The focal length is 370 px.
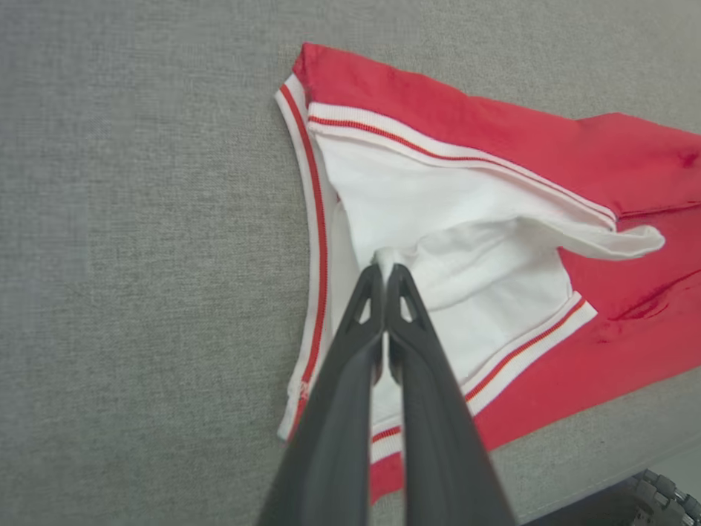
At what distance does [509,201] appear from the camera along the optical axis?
0.586 ft

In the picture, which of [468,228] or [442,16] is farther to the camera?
[442,16]

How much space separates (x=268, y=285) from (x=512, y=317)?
0.124 metres

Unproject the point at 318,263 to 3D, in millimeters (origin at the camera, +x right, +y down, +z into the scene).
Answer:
(-14, 0, 168)

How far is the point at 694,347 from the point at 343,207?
0.846 ft

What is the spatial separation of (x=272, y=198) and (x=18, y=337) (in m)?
0.109

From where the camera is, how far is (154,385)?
146 millimetres

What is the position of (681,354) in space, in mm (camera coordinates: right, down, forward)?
(219, 61, 223)

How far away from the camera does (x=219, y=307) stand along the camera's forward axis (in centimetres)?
15.6

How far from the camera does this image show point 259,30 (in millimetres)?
183

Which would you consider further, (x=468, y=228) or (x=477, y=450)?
(x=468, y=228)

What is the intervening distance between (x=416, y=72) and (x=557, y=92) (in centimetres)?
10.7

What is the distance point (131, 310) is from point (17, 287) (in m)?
0.040

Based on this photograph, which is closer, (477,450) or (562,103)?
(477,450)

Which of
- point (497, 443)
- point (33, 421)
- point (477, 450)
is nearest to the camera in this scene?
point (477, 450)

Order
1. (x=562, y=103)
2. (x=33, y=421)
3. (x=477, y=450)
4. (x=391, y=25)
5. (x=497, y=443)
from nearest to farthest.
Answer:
1. (x=477, y=450)
2. (x=33, y=421)
3. (x=497, y=443)
4. (x=391, y=25)
5. (x=562, y=103)

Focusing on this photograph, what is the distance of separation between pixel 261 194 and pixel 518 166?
5.40 inches

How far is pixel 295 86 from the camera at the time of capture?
0.179 meters

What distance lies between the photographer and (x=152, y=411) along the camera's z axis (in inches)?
5.72

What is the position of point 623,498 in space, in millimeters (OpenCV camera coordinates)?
(364, 316, 458)

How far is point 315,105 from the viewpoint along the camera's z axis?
17.2 cm

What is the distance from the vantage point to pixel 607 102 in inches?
9.72

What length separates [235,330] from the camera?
0.514ft
